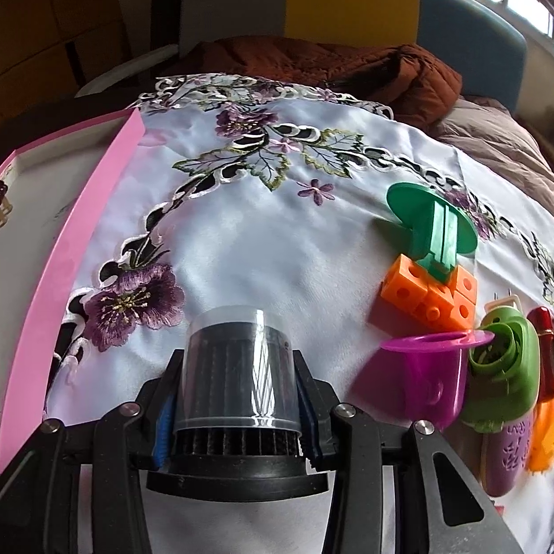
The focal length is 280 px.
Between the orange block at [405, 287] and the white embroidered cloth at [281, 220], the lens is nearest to the orange block.
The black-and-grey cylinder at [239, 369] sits 8 cm from the camera.
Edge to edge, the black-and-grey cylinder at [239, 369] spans 4 cm.
